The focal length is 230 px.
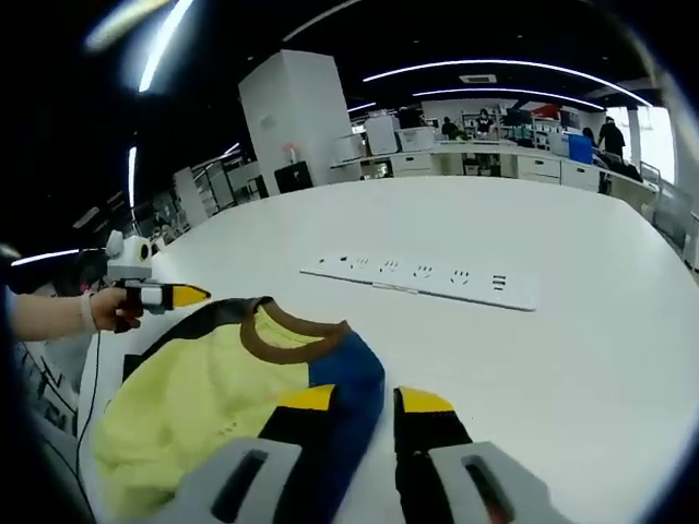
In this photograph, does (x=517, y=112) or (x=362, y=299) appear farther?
(x=517, y=112)

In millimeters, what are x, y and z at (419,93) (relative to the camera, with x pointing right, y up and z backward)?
(1479, 4691, -4235)

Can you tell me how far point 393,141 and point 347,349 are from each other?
7.208ft

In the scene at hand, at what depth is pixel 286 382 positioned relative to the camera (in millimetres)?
157

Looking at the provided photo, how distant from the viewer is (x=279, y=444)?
58mm

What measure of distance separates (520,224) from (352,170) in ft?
9.14

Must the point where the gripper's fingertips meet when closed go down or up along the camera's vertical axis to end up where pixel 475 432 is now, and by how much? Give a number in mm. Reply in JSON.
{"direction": "down", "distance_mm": 37}

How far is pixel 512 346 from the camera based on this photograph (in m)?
0.14

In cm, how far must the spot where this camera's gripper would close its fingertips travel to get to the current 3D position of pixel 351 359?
4.1

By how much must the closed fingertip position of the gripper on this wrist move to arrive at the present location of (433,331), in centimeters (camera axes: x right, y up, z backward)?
(4.8, 1.3, -5.2)

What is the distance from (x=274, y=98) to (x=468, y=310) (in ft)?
10.39

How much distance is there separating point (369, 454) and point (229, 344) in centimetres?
17.6

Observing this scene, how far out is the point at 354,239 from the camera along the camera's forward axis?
363 mm

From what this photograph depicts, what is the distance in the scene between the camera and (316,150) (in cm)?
235.8

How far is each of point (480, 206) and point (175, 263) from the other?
88.0 cm

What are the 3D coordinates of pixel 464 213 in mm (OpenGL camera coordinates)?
(184, 118, -368)

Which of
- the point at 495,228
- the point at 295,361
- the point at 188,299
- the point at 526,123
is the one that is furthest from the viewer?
the point at 526,123

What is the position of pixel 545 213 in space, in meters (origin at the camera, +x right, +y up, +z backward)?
(0.344, 0.124, -0.314)

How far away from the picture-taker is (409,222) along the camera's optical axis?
380 mm

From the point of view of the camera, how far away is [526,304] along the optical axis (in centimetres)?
17.3

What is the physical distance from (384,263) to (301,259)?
137mm

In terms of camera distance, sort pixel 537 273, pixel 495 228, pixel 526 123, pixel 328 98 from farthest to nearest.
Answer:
pixel 526 123 > pixel 328 98 > pixel 495 228 > pixel 537 273

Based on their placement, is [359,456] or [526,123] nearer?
[359,456]

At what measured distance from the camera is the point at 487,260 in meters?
0.24

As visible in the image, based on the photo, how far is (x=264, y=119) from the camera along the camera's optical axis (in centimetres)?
227.6

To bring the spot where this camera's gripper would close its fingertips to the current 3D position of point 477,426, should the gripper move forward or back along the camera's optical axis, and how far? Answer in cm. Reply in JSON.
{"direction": "back", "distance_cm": 2.2}

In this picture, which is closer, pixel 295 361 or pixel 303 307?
pixel 295 361
